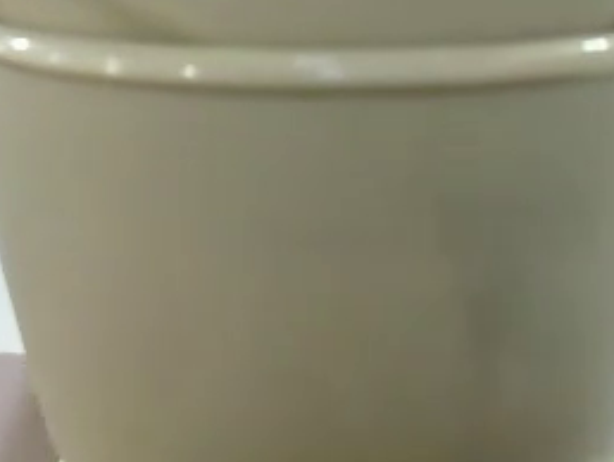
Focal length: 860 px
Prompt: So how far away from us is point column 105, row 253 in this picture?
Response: 66 millimeters

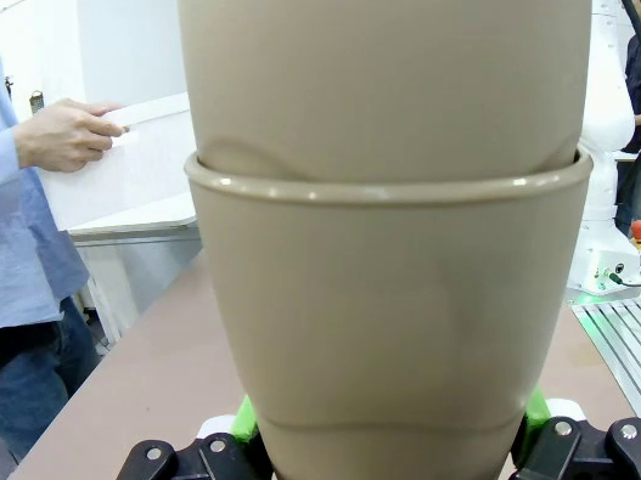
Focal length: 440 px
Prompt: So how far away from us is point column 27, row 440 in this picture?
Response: 560 millimeters

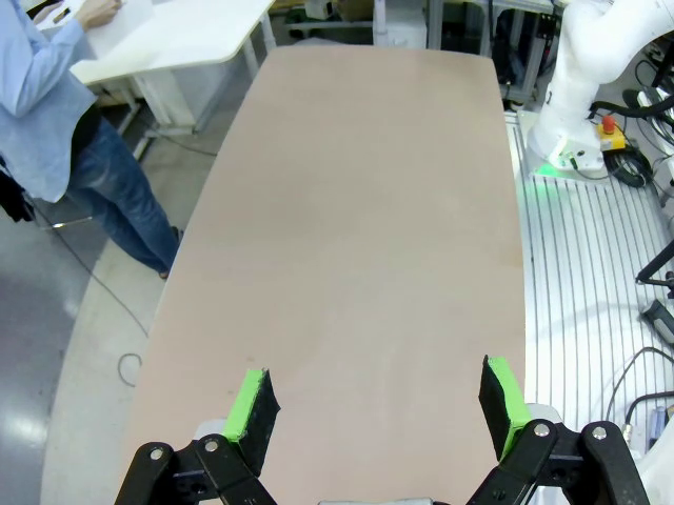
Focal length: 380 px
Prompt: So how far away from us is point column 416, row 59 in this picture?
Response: 877 millimeters

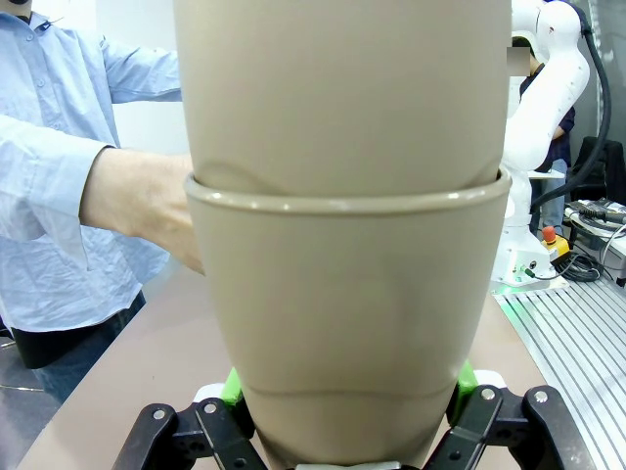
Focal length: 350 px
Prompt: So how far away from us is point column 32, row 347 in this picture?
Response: 474 millimeters

